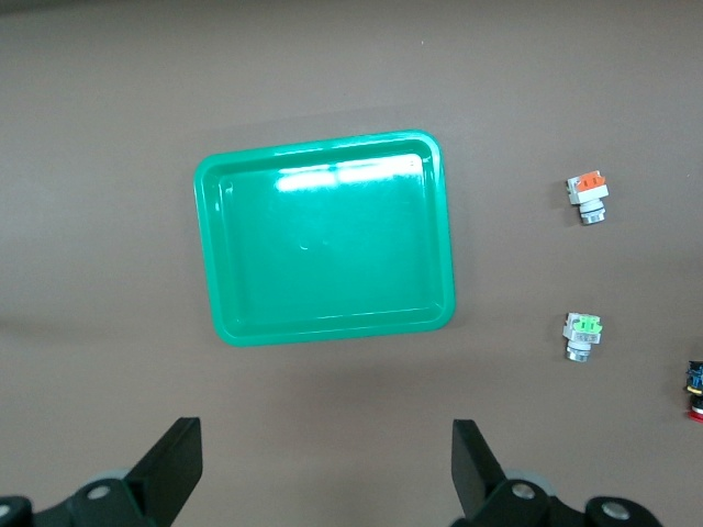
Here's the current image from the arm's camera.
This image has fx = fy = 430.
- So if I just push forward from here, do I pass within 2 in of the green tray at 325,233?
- No.
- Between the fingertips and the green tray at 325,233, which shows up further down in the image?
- The fingertips.
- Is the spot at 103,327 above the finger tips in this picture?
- Yes.
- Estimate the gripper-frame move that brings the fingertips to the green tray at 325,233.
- Left 1.2 in, up 2.9 in and forward 17.1 in.
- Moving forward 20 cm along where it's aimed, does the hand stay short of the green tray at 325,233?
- Yes.
